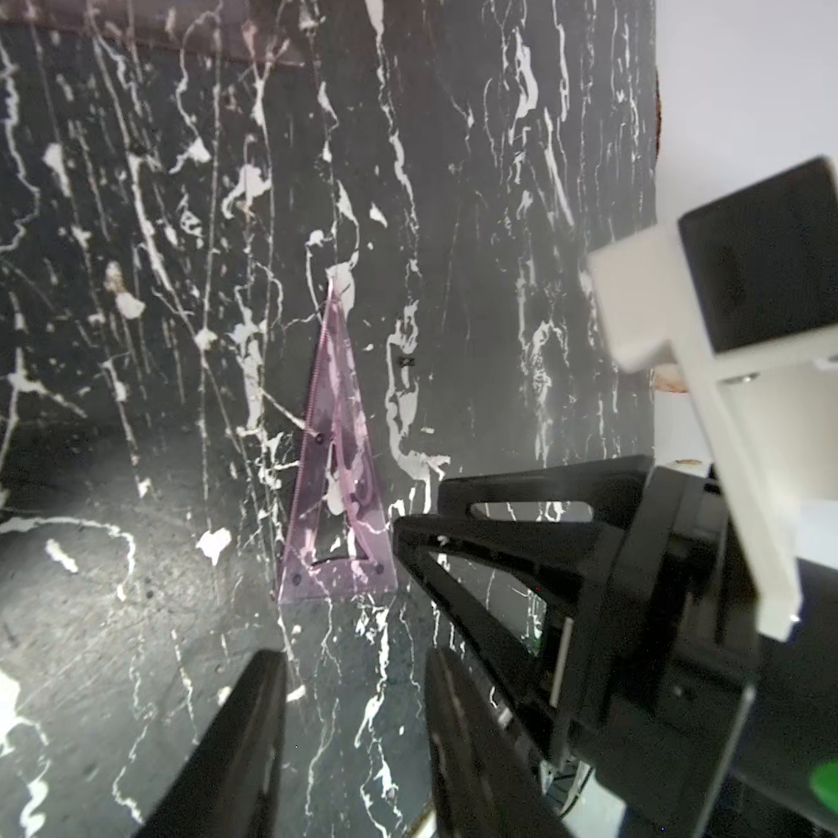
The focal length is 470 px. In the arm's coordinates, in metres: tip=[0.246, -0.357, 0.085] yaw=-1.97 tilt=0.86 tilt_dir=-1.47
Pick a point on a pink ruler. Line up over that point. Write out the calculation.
Pink ruler: pixel (336, 446)
Spot straight below the gripper: (360, 674)
Offset right in the picture ≈ 0.060 m, after correcting for the viewing angle (in raw pixels, the point is left of the landing spot)
Offset up in the picture ≈ 0.027 m
Picture right, in the arm's axes = (cos(yaw), sin(yaw)) = (cos(-1.97), sin(-1.97)) = (-0.389, -0.921)
Picture up, in the arm's axes = (-sin(yaw), cos(yaw)) = (0.921, -0.389)
Move = offset right * picture right + offset up * picture up = 0.060 * (-0.389, -0.921) + 0.027 * (0.921, -0.389) = (0.002, -0.066) m
New position = tip + move = (0.246, -0.357) + (0.002, -0.066) = (0.248, -0.423) m
Distance to move = sqrt(0.002^2 + (-0.066)^2) = 0.066 m
Lined up before moving (within 0.02 m)? 0.066 >= 0.02, so no
